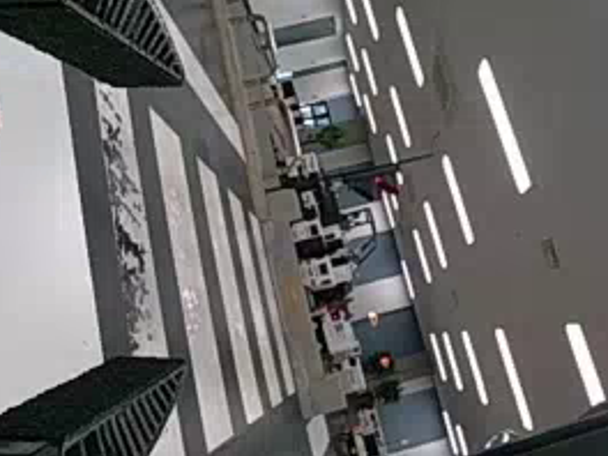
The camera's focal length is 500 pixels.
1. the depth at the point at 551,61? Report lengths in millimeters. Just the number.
3180
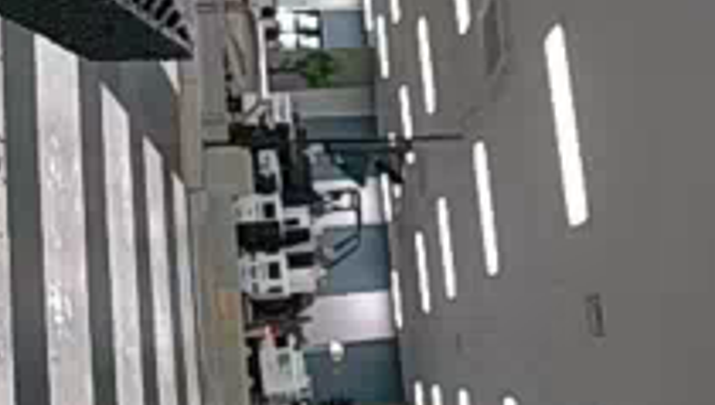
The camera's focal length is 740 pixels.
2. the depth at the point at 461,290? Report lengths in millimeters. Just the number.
8507
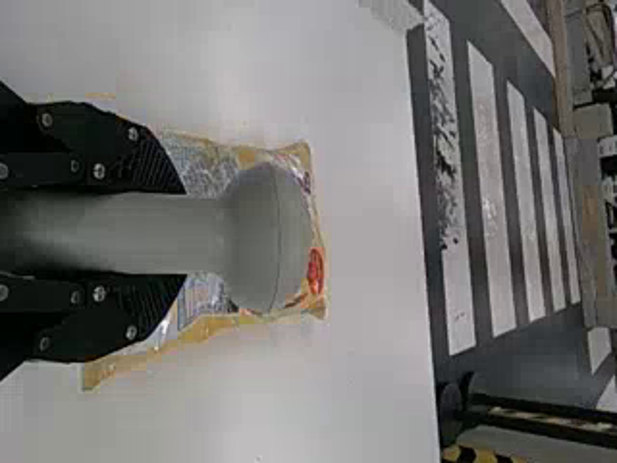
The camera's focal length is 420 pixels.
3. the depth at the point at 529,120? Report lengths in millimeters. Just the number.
4363
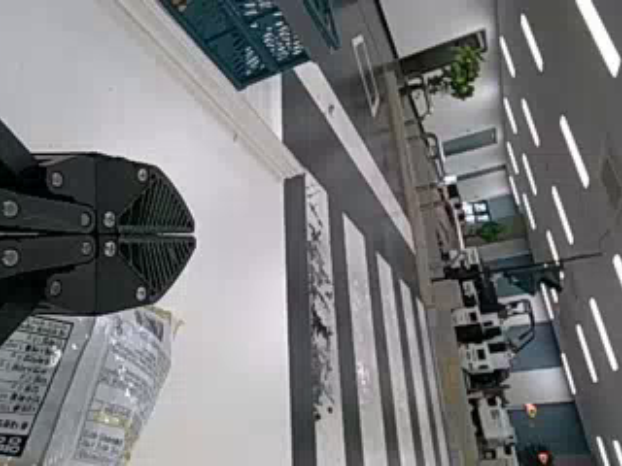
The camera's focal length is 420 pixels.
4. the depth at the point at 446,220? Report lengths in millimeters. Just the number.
10566
